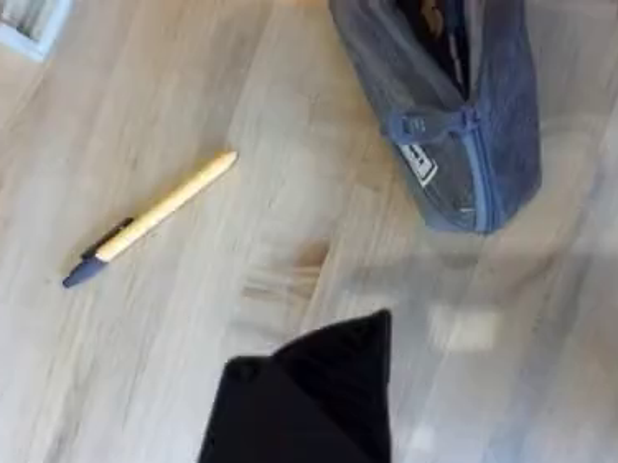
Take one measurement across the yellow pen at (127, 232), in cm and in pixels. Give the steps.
Physical size ≈ 14.5 cm
Edges: (63, 283), (230, 152)
Apparent size = √((230 − 63)² + (283 − 152)²) = 212 px
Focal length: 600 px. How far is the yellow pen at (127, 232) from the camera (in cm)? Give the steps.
Depth = focal length × physical size ÷ apparent size = 600 × 14.5 ÷ 212 = 41.0 cm
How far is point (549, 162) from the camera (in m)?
0.373
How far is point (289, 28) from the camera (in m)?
0.397
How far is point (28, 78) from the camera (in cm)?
42.3
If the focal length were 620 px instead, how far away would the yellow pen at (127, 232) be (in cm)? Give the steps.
Depth = focal length × physical size ÷ apparent size = 620 × 14.5 ÷ 212 = 42.4 cm
